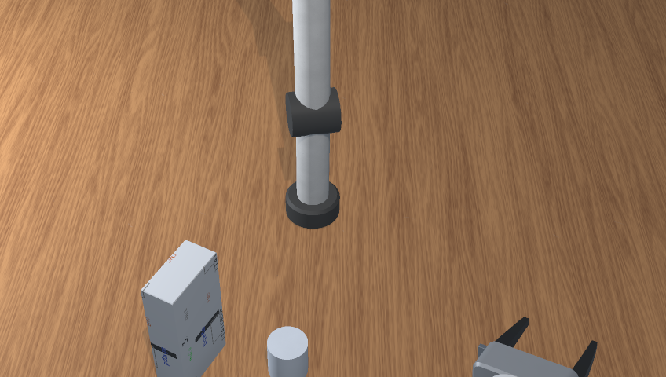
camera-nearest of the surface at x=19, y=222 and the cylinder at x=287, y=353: cylinder at x=287, y=353
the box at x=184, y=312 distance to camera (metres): 1.031
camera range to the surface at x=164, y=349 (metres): 1.068
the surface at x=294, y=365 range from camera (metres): 1.103
